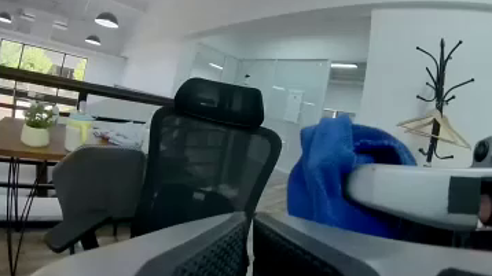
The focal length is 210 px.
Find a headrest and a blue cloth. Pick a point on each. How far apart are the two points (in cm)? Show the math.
Headrest: pixel (217, 102), depth ≈ 83.3 cm
Blue cloth: pixel (337, 146), depth ≈ 12.3 cm
Difference across the image ≈ 19.1 cm
Depth difference = 83.3 - 12.3 = 71.0 cm
Straight-line distance = sqrt(difference across the image^2 + depth difference^2) = sqrt(19.1^2 + 71.0^2) = 73.5 cm
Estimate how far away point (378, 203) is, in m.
0.103
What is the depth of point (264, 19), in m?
2.386
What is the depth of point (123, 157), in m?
0.780
